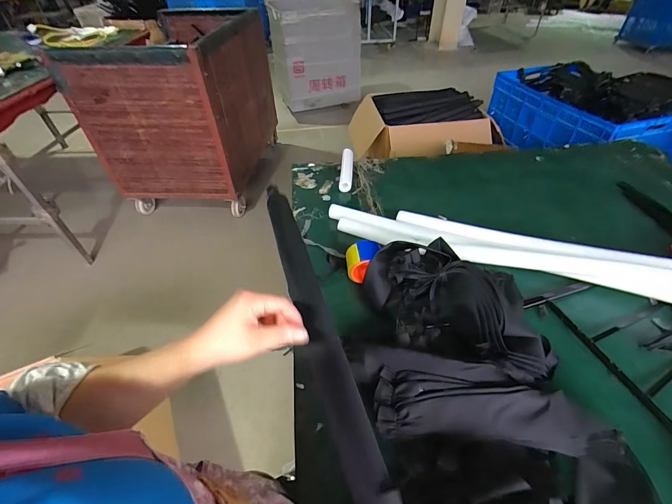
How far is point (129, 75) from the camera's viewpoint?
1534mm

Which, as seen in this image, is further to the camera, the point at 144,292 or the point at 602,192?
the point at 144,292

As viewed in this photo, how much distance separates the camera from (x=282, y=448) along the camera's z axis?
122.2 centimetres

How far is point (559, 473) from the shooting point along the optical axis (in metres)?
0.524

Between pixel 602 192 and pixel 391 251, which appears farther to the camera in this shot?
pixel 602 192

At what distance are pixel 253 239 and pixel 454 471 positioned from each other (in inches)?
80.33

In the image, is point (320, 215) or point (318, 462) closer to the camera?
point (318, 462)

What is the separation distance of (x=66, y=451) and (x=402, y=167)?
48.64 inches

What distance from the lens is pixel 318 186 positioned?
3.983 ft

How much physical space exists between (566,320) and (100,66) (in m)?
2.051

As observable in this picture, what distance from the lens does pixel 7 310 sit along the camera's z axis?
6.589ft

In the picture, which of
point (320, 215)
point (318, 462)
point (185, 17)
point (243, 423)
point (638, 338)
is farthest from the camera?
point (185, 17)

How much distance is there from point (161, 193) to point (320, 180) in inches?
51.57

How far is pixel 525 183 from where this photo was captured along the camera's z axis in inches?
43.95

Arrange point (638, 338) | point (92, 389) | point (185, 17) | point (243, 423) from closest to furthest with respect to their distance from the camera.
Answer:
point (92, 389) < point (638, 338) < point (243, 423) < point (185, 17)

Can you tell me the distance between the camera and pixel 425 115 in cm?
218.0

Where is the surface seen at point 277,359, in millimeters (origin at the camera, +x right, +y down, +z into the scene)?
(-266, 492, 1487)

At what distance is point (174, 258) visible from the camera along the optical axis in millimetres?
2375

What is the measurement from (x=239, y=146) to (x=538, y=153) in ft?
4.824

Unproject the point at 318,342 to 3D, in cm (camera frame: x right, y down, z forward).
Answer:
(-2.1, 10.9, 39.2)

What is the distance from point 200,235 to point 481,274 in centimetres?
208.0

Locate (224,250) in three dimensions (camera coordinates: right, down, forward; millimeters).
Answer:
(-808, -12, 2371)

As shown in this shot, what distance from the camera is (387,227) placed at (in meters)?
0.972
